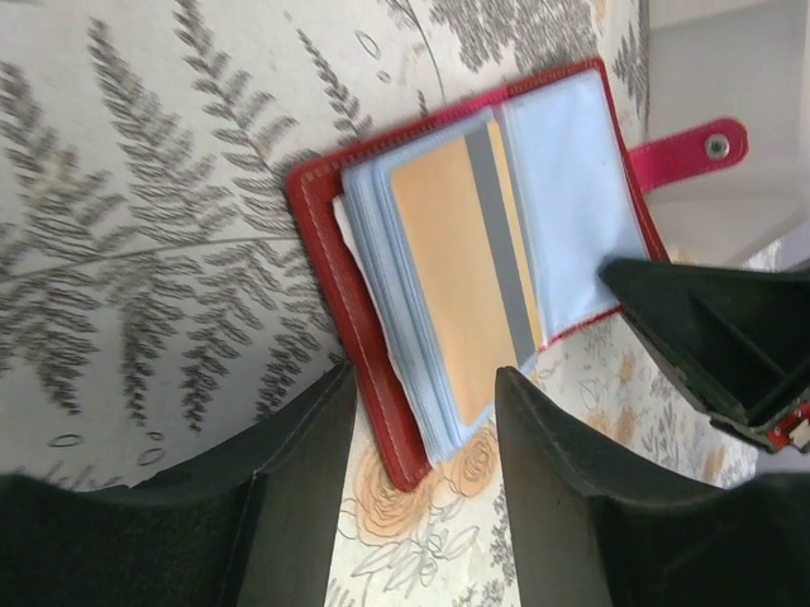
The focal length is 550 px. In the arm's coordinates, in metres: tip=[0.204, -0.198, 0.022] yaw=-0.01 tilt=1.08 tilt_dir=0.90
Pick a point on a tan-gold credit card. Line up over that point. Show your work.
Tan-gold credit card: at (463, 221)
Where the gripper would land: (398, 371)
Gap right in the image ≈ 0.025 m
Gap up in the image ≈ 0.044 m
Image right, in the arm's axes = (cos(yaw), sin(yaw)) = (cos(-0.01), sin(-0.01)) = (1.000, -0.010)
Image up, in the arm's axes = (-sin(yaw), cos(yaw)) = (0.010, 1.000)
Move = gap right × image right + gap up × image up = 0.025 × (1.000, -0.010) + 0.044 × (0.010, 1.000) = (0.025, 0.044) m
New position = tip + move = (0.204, -0.198) + (0.025, 0.044) = (0.229, -0.154) m
Distance to move = √(0.025² + 0.044²) = 0.051 m
Lined up to begin with (within 0.02 m)? 0.051 ≥ 0.02, so no
